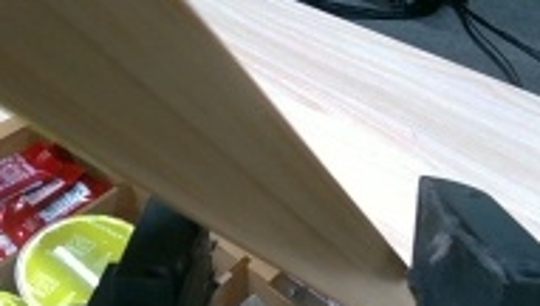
measured depth of point (476, 174) (inches):
15.1
depth reading for point (35, 298) (inches):
8.6
point (405, 137) vs point (442, 293) closest:
point (442, 293)
farther from viewpoint point (351, 273) vs point (323, 21):
point (323, 21)
estimated depth of point (513, 137) (inches):
16.2
